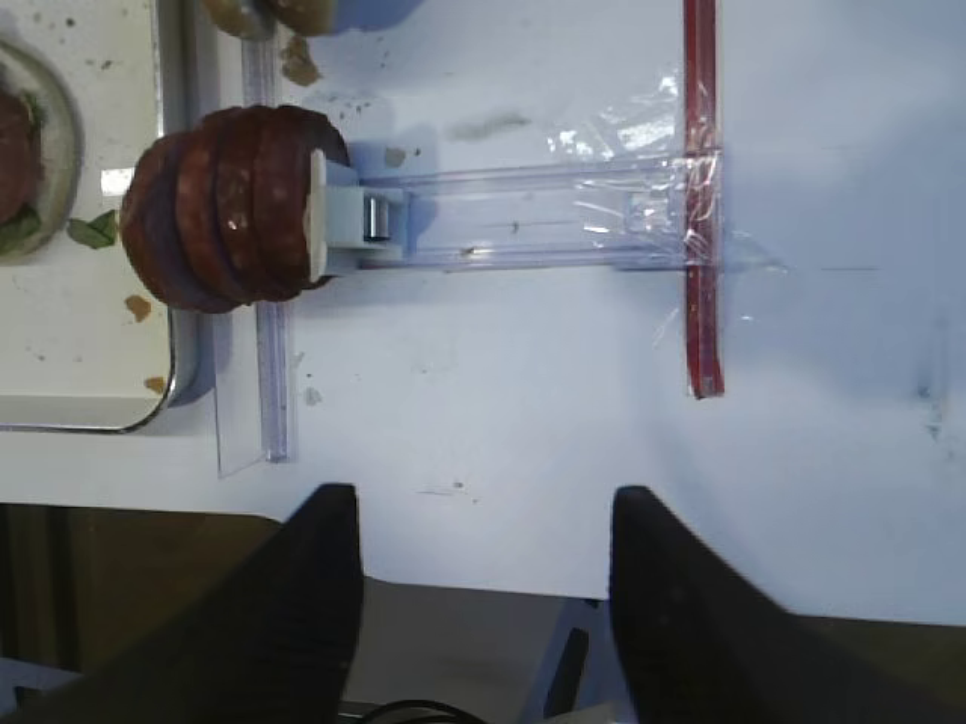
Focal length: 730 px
1. If the hand keeps moving straight where it points, how far until the fingertips are level with the red strip located at x=699, y=335?
14.0 centimeters
2. Should the end effector go left or right so it's aligned with the red strip located at x=699, y=335?
right
